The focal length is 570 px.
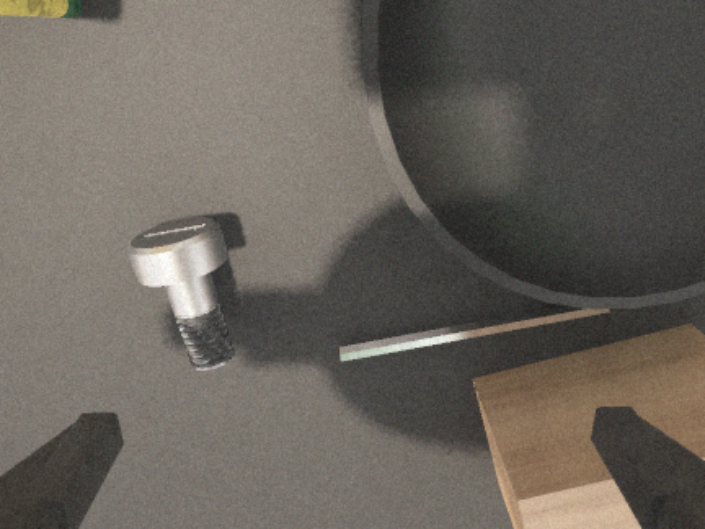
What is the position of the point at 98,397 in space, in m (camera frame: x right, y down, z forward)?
(-0.076, 0.040, 0.172)

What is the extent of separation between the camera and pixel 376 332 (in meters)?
0.165

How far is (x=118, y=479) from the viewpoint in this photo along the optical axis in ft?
0.603

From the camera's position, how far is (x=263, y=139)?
5.63 inches

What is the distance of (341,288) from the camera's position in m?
0.159

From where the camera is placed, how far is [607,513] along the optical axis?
0.129m

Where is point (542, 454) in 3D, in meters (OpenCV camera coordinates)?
(0.046, 0.046, 0.137)

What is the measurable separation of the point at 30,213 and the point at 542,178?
132 mm

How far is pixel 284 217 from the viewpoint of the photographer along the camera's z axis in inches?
5.94

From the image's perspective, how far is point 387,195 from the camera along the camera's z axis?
0.489ft

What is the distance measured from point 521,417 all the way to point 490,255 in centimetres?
4.9

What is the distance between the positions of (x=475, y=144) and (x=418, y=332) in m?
0.057

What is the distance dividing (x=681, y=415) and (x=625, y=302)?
31 millimetres

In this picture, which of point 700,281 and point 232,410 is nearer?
point 700,281

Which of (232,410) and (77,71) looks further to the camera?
(232,410)

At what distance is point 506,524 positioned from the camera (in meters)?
0.194
